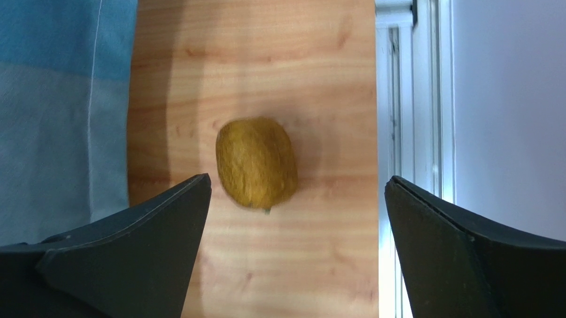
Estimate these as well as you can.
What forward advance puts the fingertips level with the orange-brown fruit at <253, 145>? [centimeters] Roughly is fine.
4 centimeters.
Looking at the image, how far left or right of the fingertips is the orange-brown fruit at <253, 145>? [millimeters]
Left by 26 millimeters.
